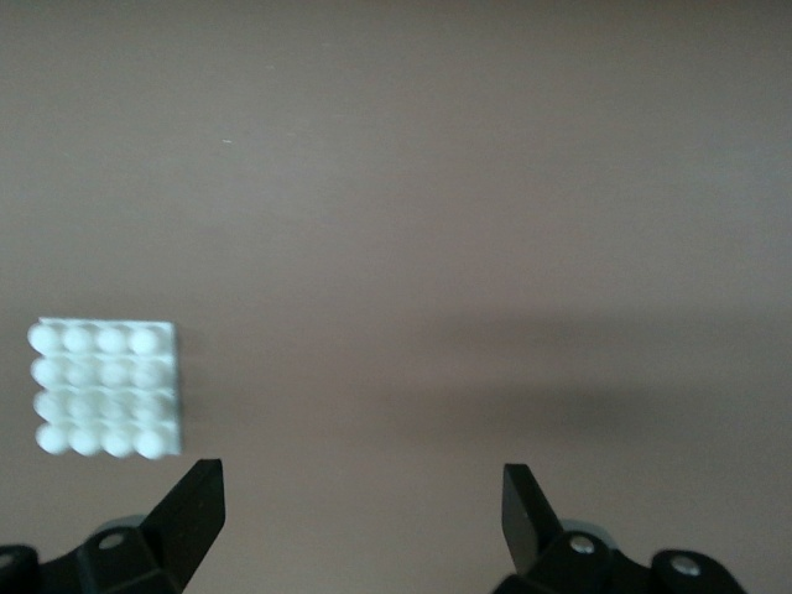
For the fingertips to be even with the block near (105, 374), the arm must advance 26.7 cm.
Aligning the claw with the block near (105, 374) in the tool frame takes 25.3 cm left and 3.9 cm down.
